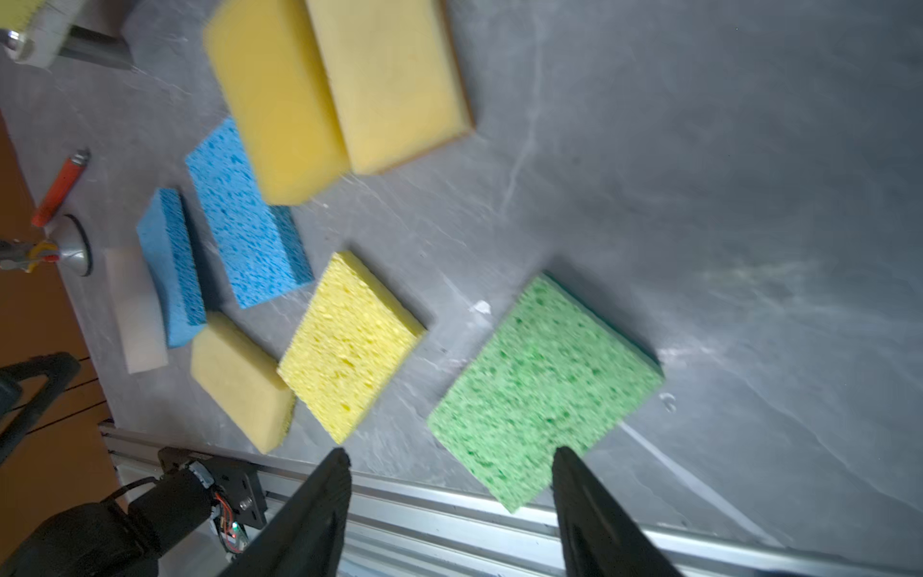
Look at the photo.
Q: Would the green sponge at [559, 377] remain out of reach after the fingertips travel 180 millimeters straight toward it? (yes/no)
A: no
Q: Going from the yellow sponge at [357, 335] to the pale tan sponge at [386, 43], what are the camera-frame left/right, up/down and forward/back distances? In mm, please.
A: right: 30 millimeters, up: 145 millimeters, back: 53 millimeters
